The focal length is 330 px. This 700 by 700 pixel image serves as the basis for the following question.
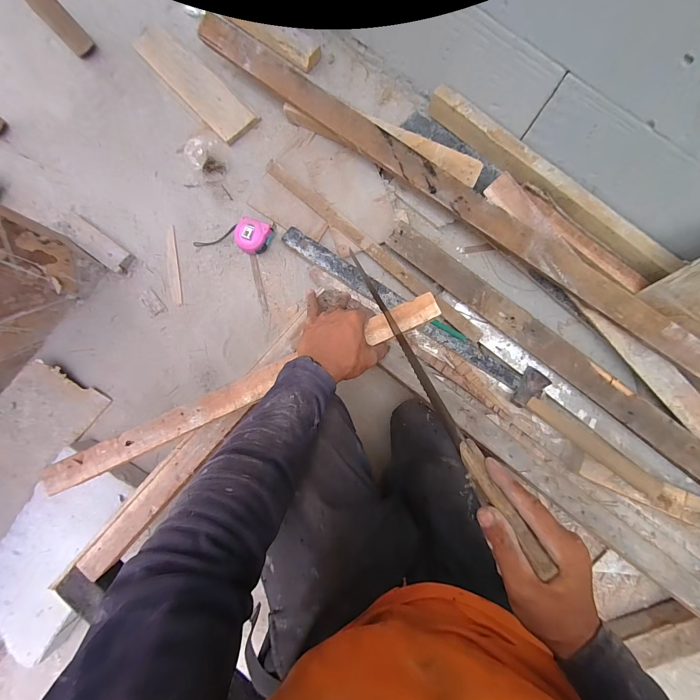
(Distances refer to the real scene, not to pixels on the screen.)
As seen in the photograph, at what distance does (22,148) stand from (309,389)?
1.008 m

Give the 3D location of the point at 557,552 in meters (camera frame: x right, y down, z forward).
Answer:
(0.176, 0.172, 0.277)

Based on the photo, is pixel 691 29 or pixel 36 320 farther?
pixel 36 320

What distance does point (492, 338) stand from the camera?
72.7 cm

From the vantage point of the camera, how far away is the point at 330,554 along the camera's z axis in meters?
0.386

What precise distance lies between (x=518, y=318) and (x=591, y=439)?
10.83 inches

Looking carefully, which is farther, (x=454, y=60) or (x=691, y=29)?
(x=454, y=60)

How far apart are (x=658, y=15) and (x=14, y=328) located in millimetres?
1204

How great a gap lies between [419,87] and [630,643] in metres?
1.261

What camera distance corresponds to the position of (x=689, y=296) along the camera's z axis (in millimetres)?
637

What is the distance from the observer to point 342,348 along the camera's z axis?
41.4 cm

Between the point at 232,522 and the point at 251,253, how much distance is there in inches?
24.89

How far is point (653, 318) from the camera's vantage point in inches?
24.76

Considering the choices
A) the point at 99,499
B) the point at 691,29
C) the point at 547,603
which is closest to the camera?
the point at 547,603

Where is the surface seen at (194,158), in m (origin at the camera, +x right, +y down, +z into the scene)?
(-0.348, -0.426, 0.728)

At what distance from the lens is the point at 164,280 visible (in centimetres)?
76.4

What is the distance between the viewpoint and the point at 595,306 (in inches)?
26.09

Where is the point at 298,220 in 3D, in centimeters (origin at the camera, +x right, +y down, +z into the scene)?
(-12.2, -30.7, 77.2)

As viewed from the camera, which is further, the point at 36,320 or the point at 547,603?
the point at 36,320

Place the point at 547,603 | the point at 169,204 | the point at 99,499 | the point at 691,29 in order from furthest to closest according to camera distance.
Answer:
1. the point at 169,204
2. the point at 99,499
3. the point at 691,29
4. the point at 547,603

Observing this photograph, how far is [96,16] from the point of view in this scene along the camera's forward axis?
813 mm

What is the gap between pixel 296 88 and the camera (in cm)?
71.2

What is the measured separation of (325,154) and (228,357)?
1.745 feet
